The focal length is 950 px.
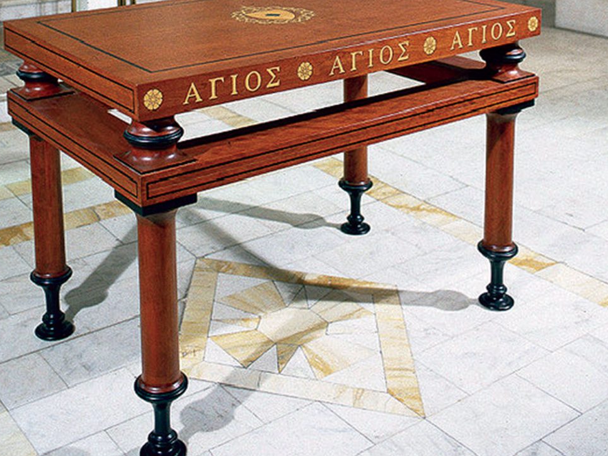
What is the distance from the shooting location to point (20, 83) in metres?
5.58

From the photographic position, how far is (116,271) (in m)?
3.44

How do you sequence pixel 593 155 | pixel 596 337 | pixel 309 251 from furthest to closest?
pixel 593 155 → pixel 309 251 → pixel 596 337

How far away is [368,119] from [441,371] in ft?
2.68

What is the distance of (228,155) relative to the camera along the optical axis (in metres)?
2.23

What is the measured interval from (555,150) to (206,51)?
9.48 feet

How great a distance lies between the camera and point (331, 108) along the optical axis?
101 inches

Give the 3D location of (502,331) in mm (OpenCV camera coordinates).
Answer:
(635, 332, 3053)

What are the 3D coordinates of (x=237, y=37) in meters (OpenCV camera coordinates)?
(-0.17, -0.50, 2.46)

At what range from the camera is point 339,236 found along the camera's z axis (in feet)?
12.3

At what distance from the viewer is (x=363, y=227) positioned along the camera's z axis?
376 cm

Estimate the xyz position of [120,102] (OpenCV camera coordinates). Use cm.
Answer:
(-40, -27, 206)

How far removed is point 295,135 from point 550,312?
4.13 feet

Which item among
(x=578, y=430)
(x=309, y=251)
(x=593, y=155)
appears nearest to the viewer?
(x=578, y=430)

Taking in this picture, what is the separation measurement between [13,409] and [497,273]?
1584 mm

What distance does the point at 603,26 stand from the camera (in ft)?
23.8

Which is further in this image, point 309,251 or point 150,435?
point 309,251

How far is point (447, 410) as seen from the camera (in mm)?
2624

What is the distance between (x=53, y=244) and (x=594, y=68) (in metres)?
4.57

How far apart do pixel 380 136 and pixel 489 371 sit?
802mm

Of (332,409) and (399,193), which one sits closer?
(332,409)

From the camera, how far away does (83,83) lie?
2.22 m

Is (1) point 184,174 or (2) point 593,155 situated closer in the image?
(1) point 184,174
